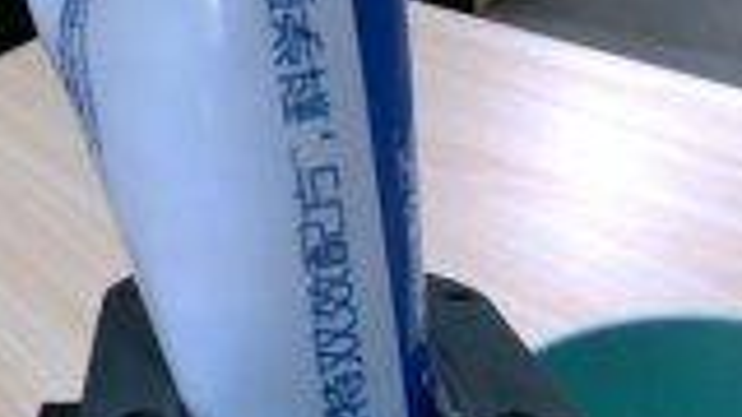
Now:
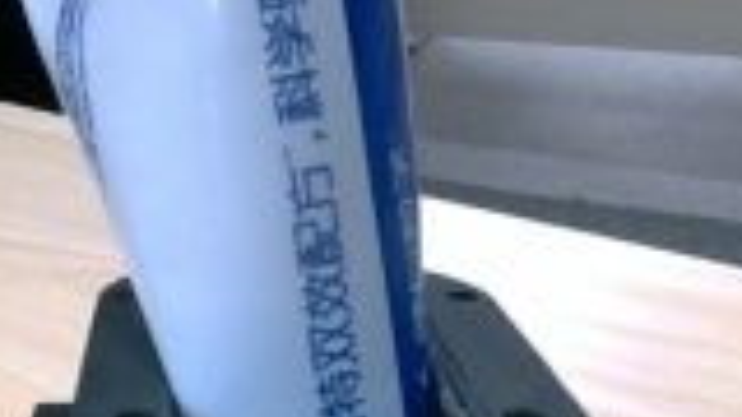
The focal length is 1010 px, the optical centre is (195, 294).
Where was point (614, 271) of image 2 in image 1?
out of view
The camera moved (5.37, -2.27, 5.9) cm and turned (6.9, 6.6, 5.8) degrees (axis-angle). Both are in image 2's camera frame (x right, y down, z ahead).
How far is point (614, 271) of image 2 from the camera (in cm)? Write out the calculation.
Match in image 1: out of view, so can't triangulate
Depth by eye ~ 35.0 cm
